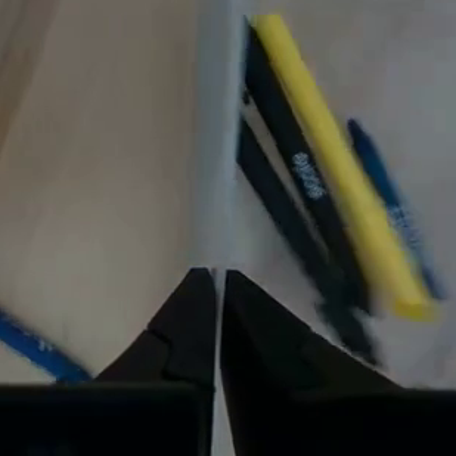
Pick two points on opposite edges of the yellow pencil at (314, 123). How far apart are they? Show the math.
Actual size ≈ 12.0 cm
Opposite edges: (258, 17), (416, 317)
Apparent size = √((416 - 258)² + (317 - 17)²) = 339 px
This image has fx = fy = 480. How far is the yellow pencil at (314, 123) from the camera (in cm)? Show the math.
Depth = focal length · actual size / apparent size = 480 · 12.0 / 339 = 17.0 cm
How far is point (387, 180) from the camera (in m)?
0.214
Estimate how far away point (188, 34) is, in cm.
16.8
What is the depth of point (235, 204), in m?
0.191
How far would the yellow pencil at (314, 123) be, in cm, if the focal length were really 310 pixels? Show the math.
Depth = focal length · actual size / apparent size = 310 · 12.0 / 339 = 11.0 cm
